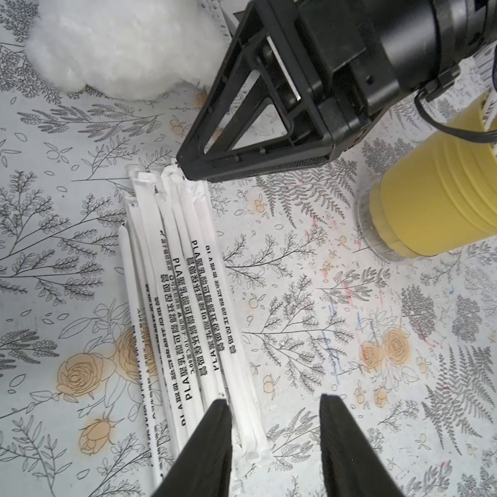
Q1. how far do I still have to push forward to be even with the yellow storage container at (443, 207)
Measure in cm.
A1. Around 17 centimeters

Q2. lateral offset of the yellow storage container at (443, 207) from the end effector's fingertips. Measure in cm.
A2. Right by 15 centimeters

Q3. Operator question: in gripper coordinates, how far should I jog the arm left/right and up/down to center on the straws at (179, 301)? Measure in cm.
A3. Left by 8 centimeters, down by 5 centimeters

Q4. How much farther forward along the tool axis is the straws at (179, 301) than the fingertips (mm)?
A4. Around 123 millimeters

